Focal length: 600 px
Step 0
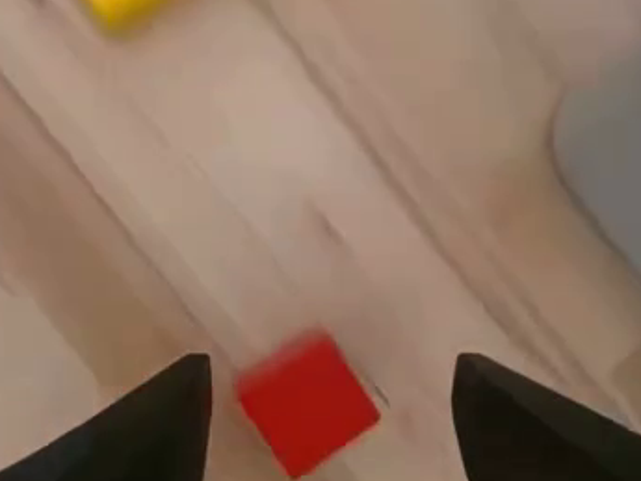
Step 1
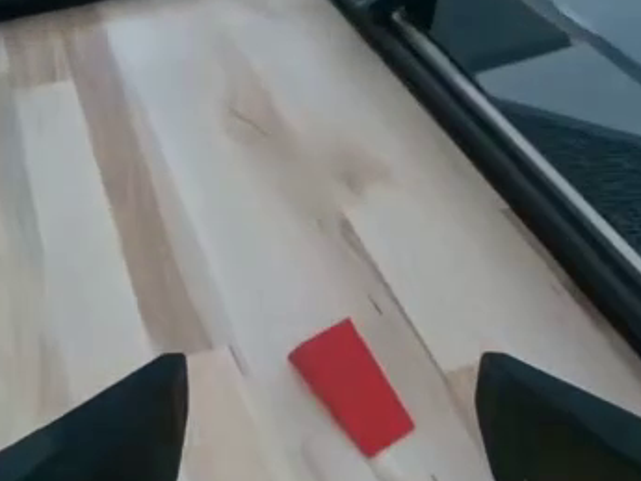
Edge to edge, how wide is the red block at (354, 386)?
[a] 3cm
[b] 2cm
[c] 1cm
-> [a] 3cm
